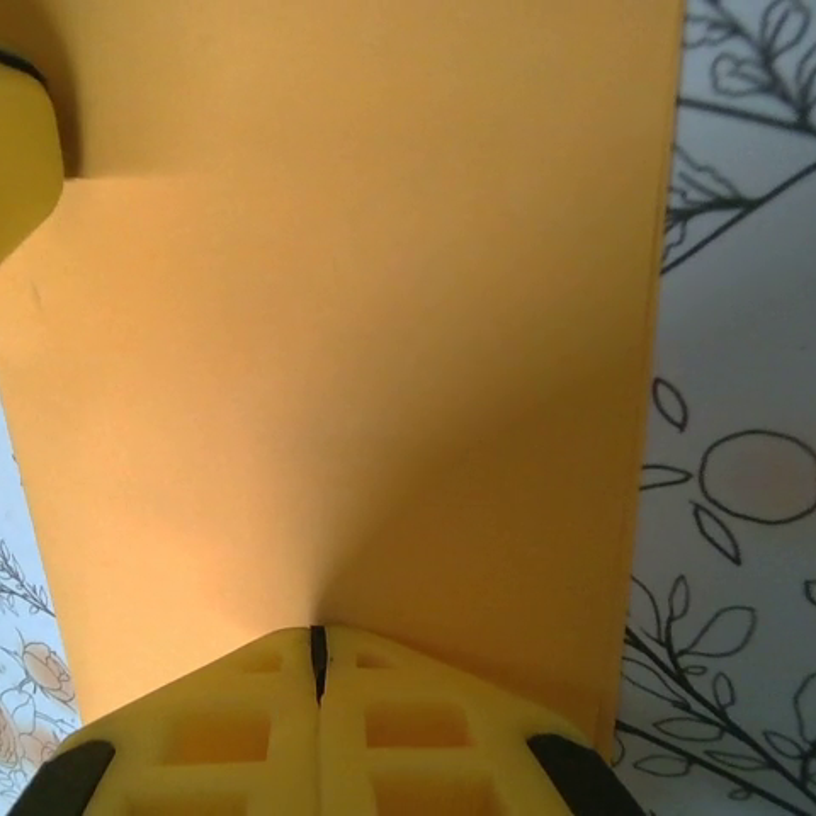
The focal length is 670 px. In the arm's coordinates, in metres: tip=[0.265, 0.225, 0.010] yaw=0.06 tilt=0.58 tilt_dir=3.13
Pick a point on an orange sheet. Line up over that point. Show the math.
Orange sheet: pixel (323, 349)
Going straight down, the gripper lands at: (326, 652)
Offset right in the picture ≈ 0.002 m
Offset up in the picture ≈ 0.046 m
Picture right, in the arm's axes = (cos(yaw), sin(yaw)) = (cos(0.06), sin(0.06)) = (0.998, 0.060)
Picture up, in the arm's axes = (-sin(yaw), cos(yaw)) = (-0.060, 0.998)
Move = offset right * picture right + offset up * picture up = 0.002 * (0.998, 0.060) + 0.046 * (-0.060, 0.998) = (-0.001, 0.046) m
New position = tip + move = (0.265, 0.225) + (-0.001, 0.046) = (0.264, 0.271) m
Length of the move = sqrt((-0.001)^2 + 0.046^2) = 0.046 m
Lined up already (within 0.02 m)? 0.046 >= 0.02, so no
